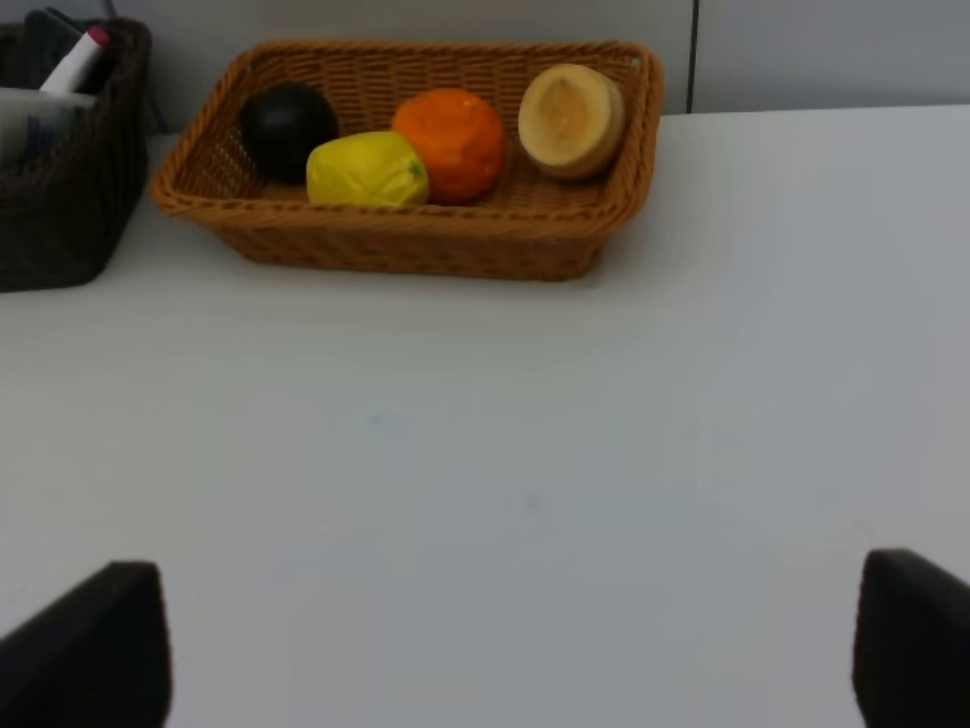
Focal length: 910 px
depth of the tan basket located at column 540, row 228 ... 49.6 cm.
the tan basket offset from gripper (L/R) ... Right 2.8 cm.
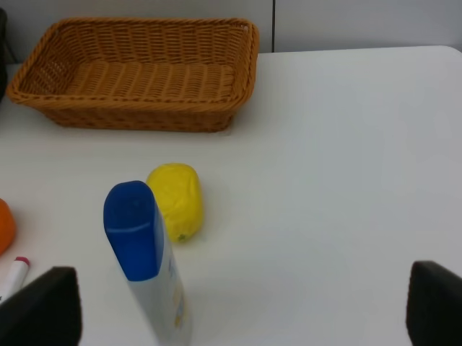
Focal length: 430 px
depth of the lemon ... 42.6 cm.
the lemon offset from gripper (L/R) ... Left 5.8 cm.
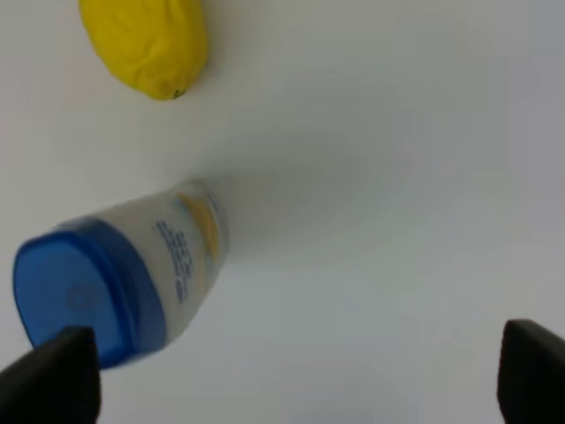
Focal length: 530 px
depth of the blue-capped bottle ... 16.5 cm.
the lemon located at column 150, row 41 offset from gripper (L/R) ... Left 6.8 cm.
